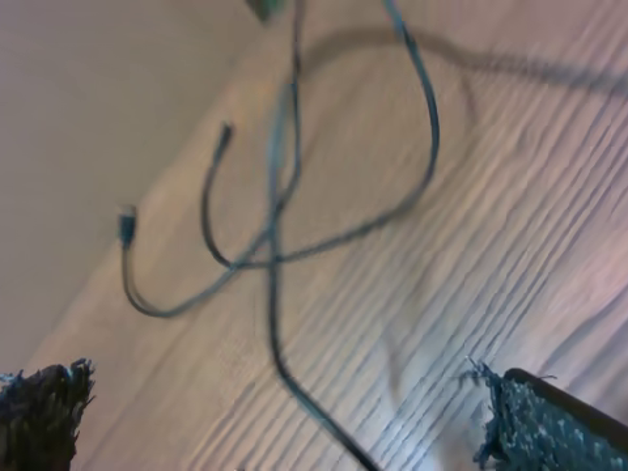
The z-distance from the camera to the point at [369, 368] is 0.251 metres.
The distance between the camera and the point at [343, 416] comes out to 0.247 metres.
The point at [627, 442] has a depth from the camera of 0.064 metres.
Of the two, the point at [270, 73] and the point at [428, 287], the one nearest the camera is the point at [428, 287].
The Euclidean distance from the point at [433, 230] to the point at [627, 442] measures 0.206 metres.
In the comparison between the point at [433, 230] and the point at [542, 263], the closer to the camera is the point at [542, 263].
